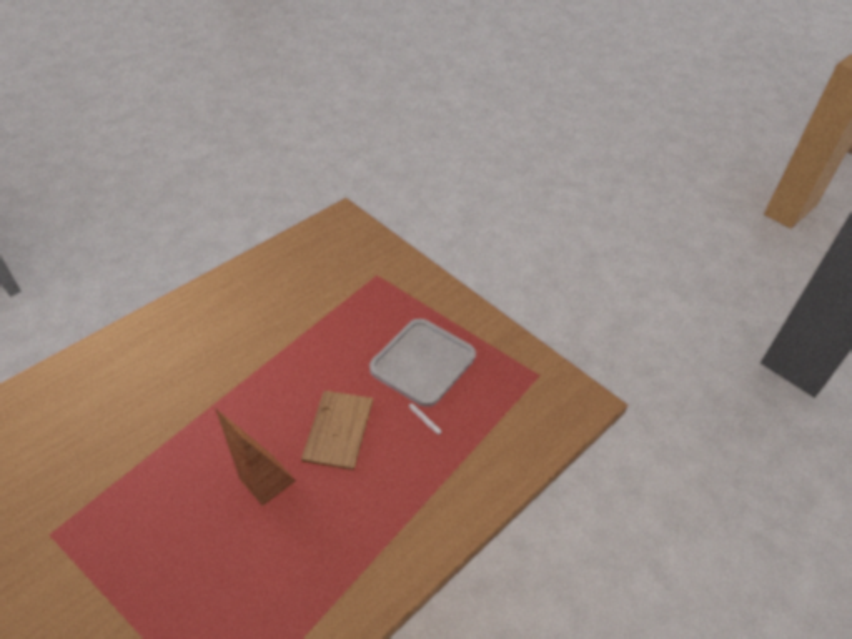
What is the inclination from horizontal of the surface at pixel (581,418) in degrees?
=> 0 degrees
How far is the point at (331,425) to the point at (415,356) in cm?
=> 19.1 centimeters
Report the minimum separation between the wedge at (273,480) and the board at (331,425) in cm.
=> 2.4 centimeters
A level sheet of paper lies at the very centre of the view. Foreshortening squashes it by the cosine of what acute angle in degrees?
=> 42 degrees
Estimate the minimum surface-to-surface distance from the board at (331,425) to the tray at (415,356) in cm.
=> 3.9 centimeters
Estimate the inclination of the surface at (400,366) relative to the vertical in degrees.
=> 90 degrees
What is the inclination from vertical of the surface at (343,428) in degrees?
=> 89 degrees
